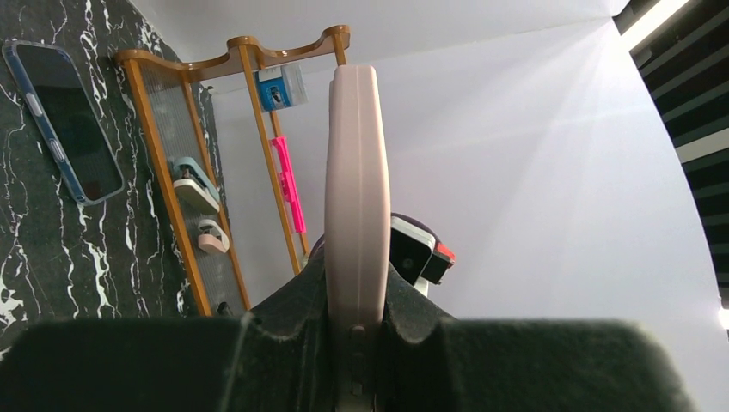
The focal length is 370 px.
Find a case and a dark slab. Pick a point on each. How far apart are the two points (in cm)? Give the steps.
Case: pixel (356, 172), depth ≈ 8.0 cm
Dark slab: pixel (64, 120), depth ≈ 34.6 cm
Offset in the image plane ≈ 28.6 cm
Depth offset = 34.6 − 8.0 = 26.6 cm
Distance = √(offset in the image plane² + depth offset²) = √(28.6² + 26.6²) = 39.1 cm
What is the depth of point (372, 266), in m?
0.079
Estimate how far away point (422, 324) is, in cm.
7.3
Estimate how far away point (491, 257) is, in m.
0.774
